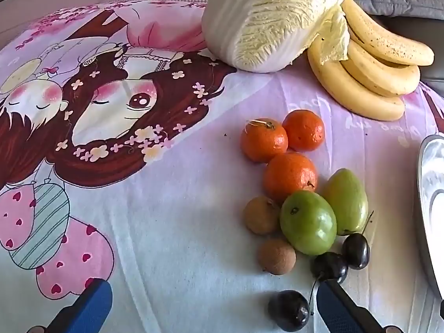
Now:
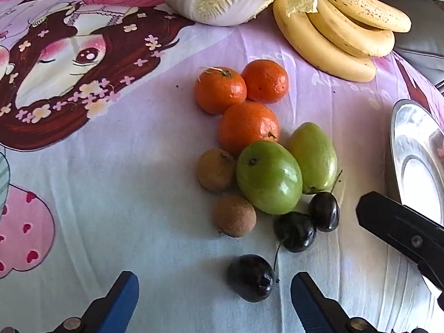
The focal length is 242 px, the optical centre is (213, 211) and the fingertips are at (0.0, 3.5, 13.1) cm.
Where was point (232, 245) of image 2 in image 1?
[274, 282]
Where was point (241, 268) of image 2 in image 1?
[281, 302]
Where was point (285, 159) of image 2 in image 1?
[322, 207]
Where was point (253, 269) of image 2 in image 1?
[291, 303]
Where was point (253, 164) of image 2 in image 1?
[294, 212]
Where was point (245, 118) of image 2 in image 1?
[287, 169]
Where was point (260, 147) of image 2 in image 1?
[301, 197]
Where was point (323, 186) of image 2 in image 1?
[355, 228]
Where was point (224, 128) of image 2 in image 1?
[268, 177]
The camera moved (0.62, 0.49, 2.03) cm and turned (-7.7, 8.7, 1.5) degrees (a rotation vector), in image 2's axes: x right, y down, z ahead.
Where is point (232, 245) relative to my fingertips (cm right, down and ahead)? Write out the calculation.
Match in image 1: (274, 282)
Lens distortion: small
Without the rotation = (274, 282) rotated by (7.7, -8.7, -1.5) degrees = (236, 245)
Parallax in x = 236 - 232 = 4 px, too small to triangulate
Depth by eye ~ 14.5 cm
Right of the camera = (x - centre x) * depth / focal length = (232 - 213) * 14.5 / 242 = 1.1 cm
Down from the camera = (y - centre y) * depth / focal length = (245 - 211) * 14.5 / 242 = 2.0 cm
From the fingertips = (right, down, depth) - fingertips = (1.1, 2.0, 14.5) - (0.0, 3.5, 13.1) = (1.1, -1.5, 1.4) cm
Would closing now pinch that exact spot? no
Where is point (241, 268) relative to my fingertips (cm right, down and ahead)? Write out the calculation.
Match in image 1: (281, 302)
Lens distortion: too large to triangulate
Depth by eye ~ 13.1 cm
Right of the camera = (x - centre x) * depth / focal length = (241 - 213) * 13.1 / 242 = 1.5 cm
Down from the camera = (y - centre y) * depth / focal length = (268 - 211) * 13.1 / 242 = 3.1 cm
From the fingertips = (right, down, depth) - fingertips = (1.5, 3.1, 13.1) - (0.0, 3.5, 13.1) = (1.5, -0.4, 0.0) cm
Would closing now pinch that exact spot? yes
